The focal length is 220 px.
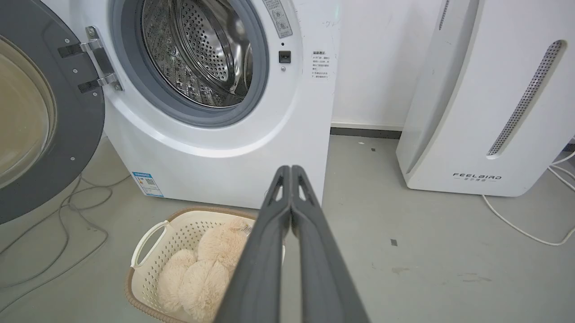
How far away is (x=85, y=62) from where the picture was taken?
453 millimetres

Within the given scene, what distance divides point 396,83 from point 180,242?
3.087 ft

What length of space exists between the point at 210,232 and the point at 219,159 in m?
0.188

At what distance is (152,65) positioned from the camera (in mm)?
555

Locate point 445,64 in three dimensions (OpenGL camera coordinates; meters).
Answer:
(0.407, 0.239, -0.552)

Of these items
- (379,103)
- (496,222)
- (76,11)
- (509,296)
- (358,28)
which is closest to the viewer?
(76,11)

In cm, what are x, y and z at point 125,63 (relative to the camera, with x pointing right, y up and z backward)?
(-36.1, 21.5, -48.9)

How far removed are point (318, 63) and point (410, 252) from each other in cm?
56.7

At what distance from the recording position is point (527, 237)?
2.038 feet

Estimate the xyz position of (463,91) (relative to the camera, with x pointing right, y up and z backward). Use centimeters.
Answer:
(43.2, 16.2, -52.5)

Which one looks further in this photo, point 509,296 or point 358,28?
point 358,28

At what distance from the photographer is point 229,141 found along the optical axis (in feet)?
1.882

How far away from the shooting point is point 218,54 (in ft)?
2.692

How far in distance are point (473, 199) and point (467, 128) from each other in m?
0.318

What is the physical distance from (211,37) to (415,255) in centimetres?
95.6

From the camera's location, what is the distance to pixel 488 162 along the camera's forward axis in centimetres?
64.0

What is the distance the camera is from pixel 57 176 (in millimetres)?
472

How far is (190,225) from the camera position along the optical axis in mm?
576

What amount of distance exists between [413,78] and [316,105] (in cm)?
63.8

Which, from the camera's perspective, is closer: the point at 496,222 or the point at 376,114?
the point at 496,222

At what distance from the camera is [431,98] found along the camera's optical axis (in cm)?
62.6

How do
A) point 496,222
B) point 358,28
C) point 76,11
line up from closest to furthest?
1. point 76,11
2. point 496,222
3. point 358,28
